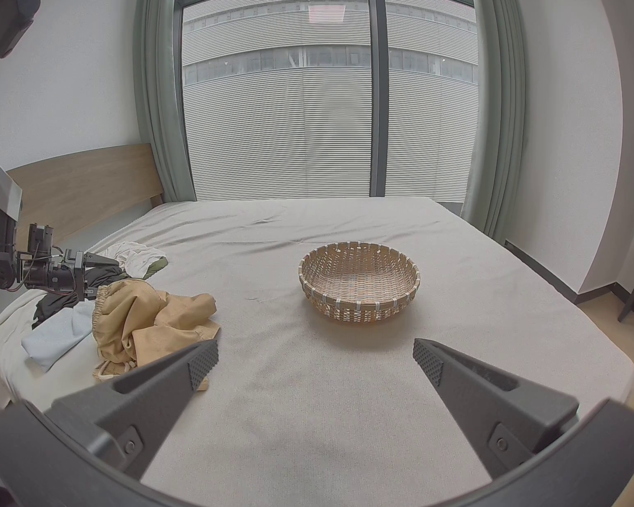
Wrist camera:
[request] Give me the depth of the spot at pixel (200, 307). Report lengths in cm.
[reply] 42.1
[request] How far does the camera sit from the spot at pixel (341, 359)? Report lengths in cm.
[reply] 35.5
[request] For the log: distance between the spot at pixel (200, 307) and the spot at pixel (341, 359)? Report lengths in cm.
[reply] 30.9
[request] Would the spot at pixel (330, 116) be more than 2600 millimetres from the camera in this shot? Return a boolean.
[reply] False
